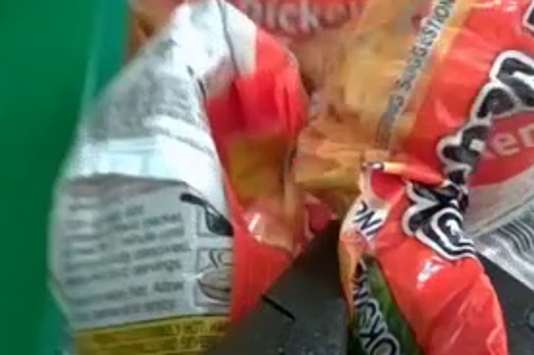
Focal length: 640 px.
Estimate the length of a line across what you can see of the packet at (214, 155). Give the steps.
True size ≈ 6.5 cm
Endpoints: (70, 324), (293, 64)
Size in pixels = sqrt((293 - 70)^2 + (324 - 64)^2) = 343 px
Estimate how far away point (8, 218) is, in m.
0.196
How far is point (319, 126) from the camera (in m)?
0.098
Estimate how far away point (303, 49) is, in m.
0.176
